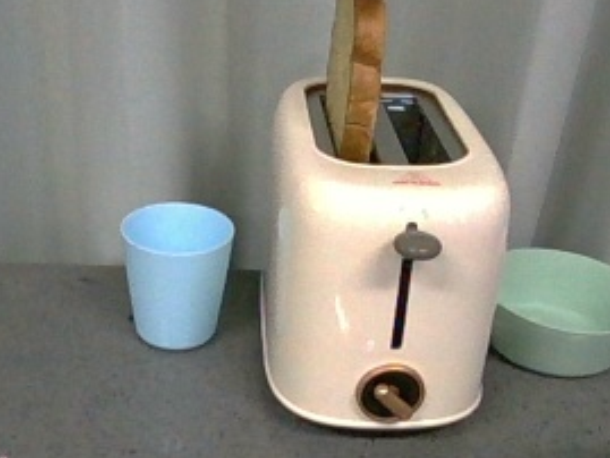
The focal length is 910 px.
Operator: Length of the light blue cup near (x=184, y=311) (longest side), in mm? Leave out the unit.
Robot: 106
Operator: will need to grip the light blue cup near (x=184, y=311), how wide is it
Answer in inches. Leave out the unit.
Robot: 2.6
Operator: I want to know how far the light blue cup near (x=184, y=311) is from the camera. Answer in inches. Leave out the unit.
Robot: 24.6
